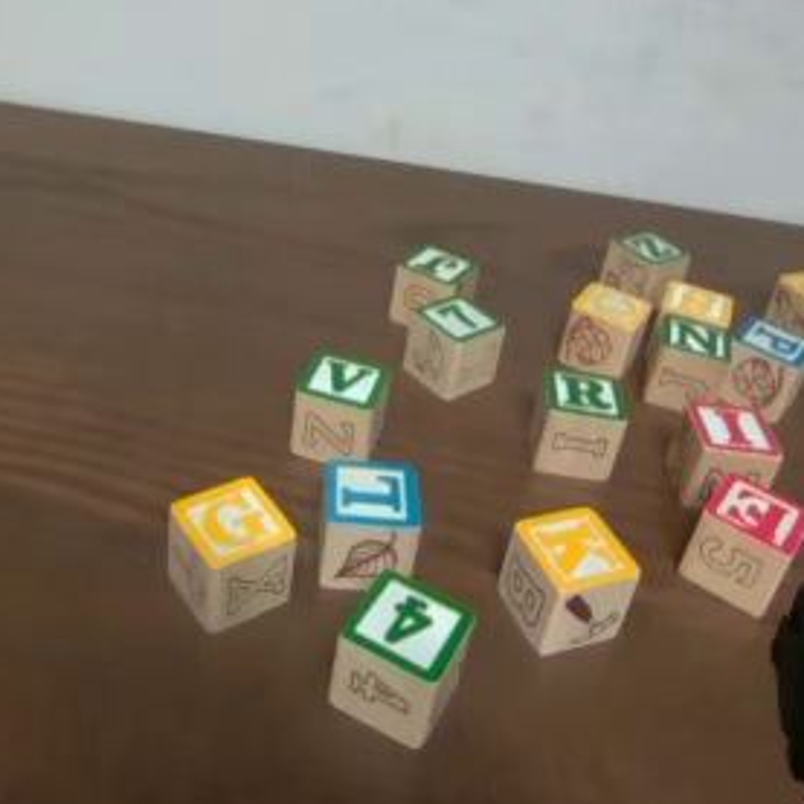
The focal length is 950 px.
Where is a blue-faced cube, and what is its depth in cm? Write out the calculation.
Pixel: (372, 489)
Edges: (320, 523), (419, 523)
Apparent size = 419 − 320 = 99 px
True size ≈ 3.1 cm
Depth = focal length × true size / apparent size = 950 × 3.1 / 99 = 29.7 cm
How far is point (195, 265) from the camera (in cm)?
48.2
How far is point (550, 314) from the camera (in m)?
0.473
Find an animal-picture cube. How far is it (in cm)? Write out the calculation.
Pixel: (404, 637)
Edges: (366, 725), (433, 590)
Apparent size = √((433 − 366)² + (725 − 590)²) = 151 px
True size ≈ 4.2 cm
Depth = focal length × true size / apparent size = 950 × 4.2 / 151 = 26.4 cm
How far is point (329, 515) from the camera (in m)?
0.295
